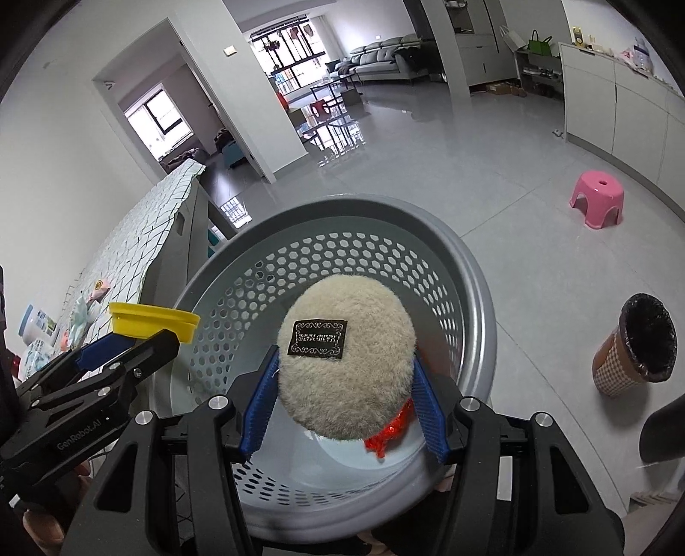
Measure the width of the round beige plush puff from the image. Measure in inches. Roughly is fine. Reply in plain English.
Somewhere near 2 inches.
depth check: the basket vs the round beige plush puff, which is farther
Reply in plain English.
The farther one is the basket.
Calculate the distance from the yellow bowl at pixel x=154, y=325 to the round beige plush puff at pixel x=347, y=364. Measure in inches. Roughly is fine. Reply in plain English.
Just about 5 inches.
